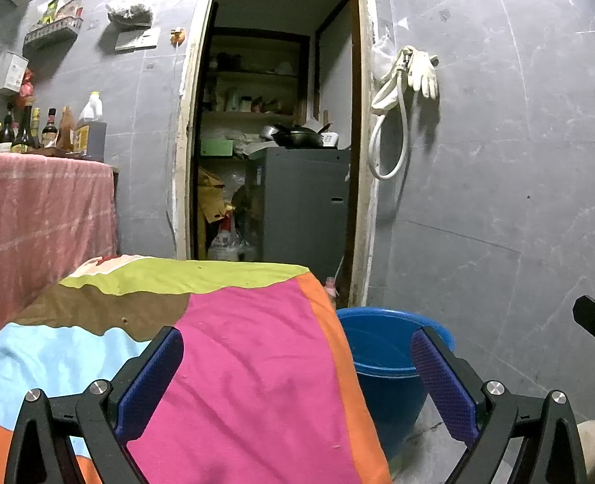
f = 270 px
Estimate the distance from the camera to the spot at pixel (258, 174). (Unit: m) Answer in JSON.
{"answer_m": 1.40}
What's the distance from my viewpoint to the spot at pixel (269, 189), in m? Answer in JSON.
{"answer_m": 1.29}
Taking 0.1 m as the threshold, is the spot at pixel (358, 415) beyond it from the camera? Answer in JSON.
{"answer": true}
I need the depth offset of the spot at pixel (324, 152) relative to the spot at pixel (428, 119), please. (Unit: m) Answer in JSON.
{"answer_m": 0.52}
